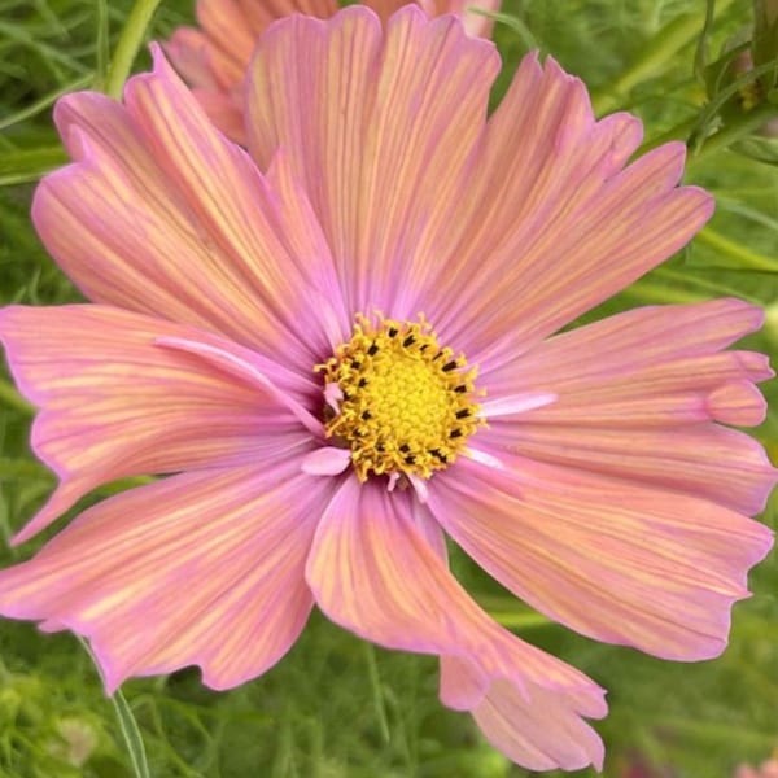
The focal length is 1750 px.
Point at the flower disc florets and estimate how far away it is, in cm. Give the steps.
Pixel: (400, 398)
Endpoints: (354, 326), (444, 467)
Span in the image = sqrt((444 - 354)^2 + (467 - 326)^2) = 167 px
Actual span: about 1.5 cm
Depth = focal length * actual span / span in the image = 1750 * 1.5 / 167 = 15.7 cm
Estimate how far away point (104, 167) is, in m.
0.137
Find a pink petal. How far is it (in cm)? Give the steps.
Pixel: (606, 553)
Endpoints: (432, 495), (743, 597)
Span in the image = sqrt((743 - 432)^2 + (597 - 495)^2) = 327 px
Actual span: about 2.9 cm
Depth = focal length * actual span / span in the image = 1750 * 2.9 / 327 = 15.5 cm
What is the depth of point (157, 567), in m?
0.138
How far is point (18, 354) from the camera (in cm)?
12.7
